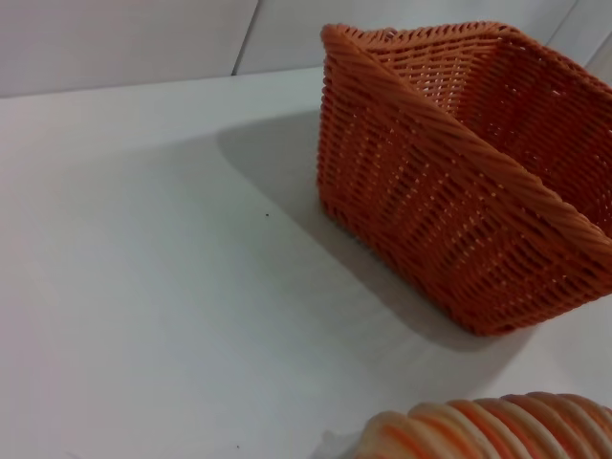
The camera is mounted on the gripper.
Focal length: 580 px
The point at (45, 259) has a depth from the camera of 24 centimetres.
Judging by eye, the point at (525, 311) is 28 centimetres from the camera.
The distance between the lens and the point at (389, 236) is 32 centimetres.
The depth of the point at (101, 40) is 33 centimetres.
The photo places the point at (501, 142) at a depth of 50 centimetres.
